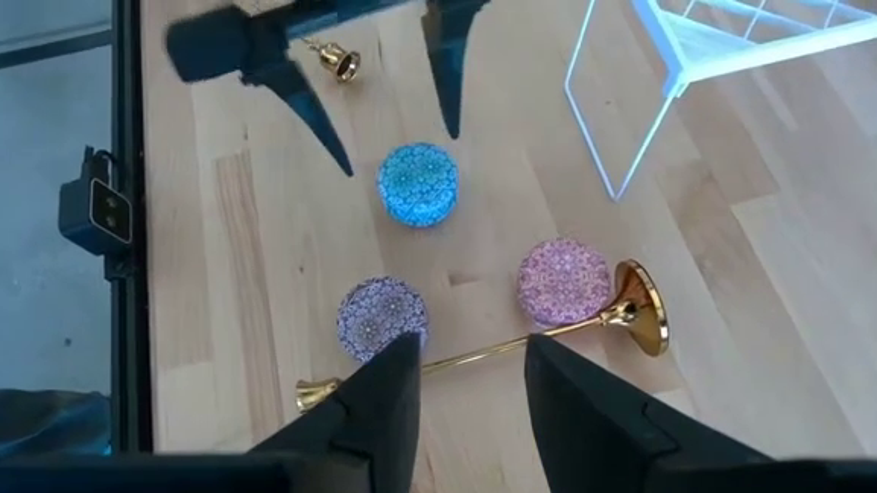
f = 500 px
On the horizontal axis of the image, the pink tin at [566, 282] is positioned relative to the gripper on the right.
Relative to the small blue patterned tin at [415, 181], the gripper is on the right.
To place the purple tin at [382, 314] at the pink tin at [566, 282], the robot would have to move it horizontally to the right in the image.
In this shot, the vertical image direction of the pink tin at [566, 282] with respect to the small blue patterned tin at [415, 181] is down.
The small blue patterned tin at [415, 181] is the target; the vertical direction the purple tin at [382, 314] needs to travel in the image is up.
